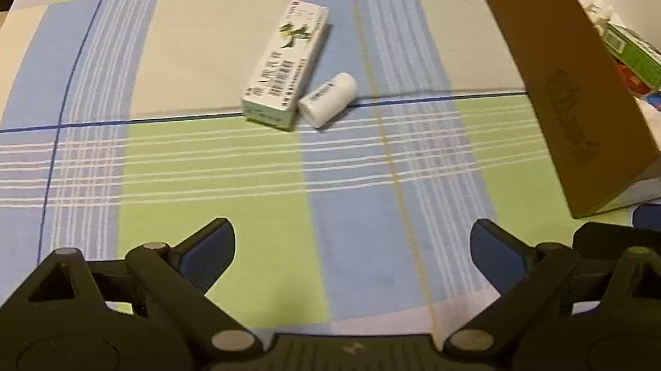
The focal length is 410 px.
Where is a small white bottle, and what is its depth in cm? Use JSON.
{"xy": [328, 99], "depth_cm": 32.5}
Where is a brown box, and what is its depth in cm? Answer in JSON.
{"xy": [555, 72], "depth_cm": 34.1}
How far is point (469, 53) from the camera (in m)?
0.41
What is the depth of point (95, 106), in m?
0.31
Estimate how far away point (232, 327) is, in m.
0.06
